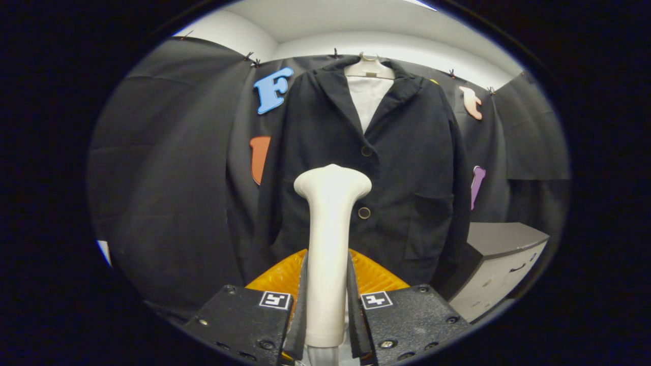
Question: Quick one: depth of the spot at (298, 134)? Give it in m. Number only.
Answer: 0.308

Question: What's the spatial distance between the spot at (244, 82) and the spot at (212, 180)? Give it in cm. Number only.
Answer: 66.1

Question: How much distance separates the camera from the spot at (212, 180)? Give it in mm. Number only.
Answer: 610

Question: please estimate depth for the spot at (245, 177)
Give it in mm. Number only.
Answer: 728

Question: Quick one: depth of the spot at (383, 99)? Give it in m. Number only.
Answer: 0.286

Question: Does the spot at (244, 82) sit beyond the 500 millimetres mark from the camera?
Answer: Yes

